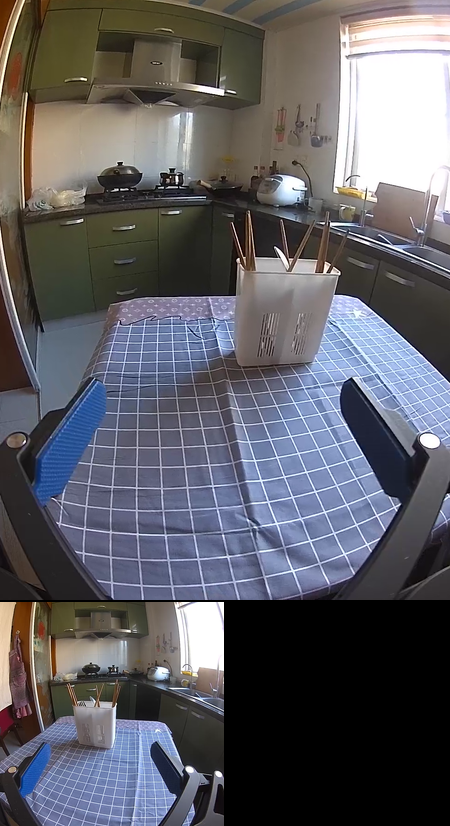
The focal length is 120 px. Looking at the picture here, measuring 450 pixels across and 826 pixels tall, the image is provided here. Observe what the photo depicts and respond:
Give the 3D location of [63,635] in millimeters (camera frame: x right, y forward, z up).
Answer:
(-810, 1711, 1386)

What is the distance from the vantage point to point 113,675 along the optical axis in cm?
207.8

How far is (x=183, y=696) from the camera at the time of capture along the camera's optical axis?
2.752 ft

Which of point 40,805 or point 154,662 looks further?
point 154,662

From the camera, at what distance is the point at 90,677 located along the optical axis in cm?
197.5

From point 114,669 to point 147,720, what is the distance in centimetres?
109.6

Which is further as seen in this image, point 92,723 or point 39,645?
point 39,645

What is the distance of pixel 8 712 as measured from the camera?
3.585 ft

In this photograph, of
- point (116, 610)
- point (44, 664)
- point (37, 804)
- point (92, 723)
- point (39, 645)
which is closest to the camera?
point (37, 804)

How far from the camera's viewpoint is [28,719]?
1301mm

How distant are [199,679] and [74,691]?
1.761m

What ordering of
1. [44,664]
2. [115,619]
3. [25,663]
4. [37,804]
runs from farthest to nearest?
[115,619], [44,664], [25,663], [37,804]

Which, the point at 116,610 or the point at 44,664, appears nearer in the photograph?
the point at 44,664

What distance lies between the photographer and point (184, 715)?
33.12 inches

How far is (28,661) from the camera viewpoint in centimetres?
104.0

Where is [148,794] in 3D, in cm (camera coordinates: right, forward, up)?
(9.6, 25.1, -20.1)

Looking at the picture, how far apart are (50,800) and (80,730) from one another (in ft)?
0.868

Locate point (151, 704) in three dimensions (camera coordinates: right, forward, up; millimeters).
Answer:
(457, 1360, 104)

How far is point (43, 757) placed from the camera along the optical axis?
0.298 ft

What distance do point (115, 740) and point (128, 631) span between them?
1.928m

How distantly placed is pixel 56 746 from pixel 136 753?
1.005ft

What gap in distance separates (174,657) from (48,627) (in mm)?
2073

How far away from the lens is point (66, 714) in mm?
1942
